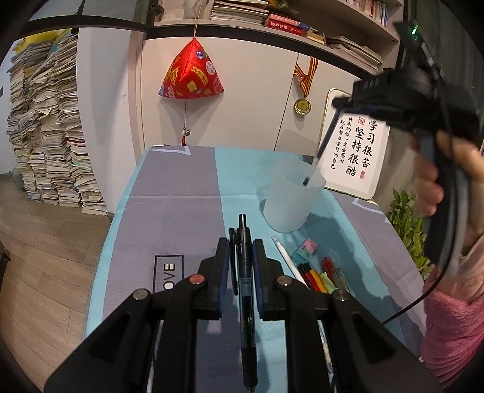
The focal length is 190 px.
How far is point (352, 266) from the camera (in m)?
0.25
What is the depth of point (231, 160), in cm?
42.7
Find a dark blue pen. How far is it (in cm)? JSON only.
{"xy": [244, 243], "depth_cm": 12.5}
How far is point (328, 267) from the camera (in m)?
0.24
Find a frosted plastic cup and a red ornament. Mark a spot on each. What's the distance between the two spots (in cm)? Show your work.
Frosted plastic cup: at (289, 201), depth: about 24.7 cm
Red ornament: at (192, 77), depth: about 38.0 cm
Offset across the image: about 35.8 cm
Depth offset = 38.0 - 24.7 = 13.3 cm
Straight-line distance = sqrt(offset across the image^2 + depth offset^2) = sqrt(35.8^2 + 13.3^2) = 38.2 cm
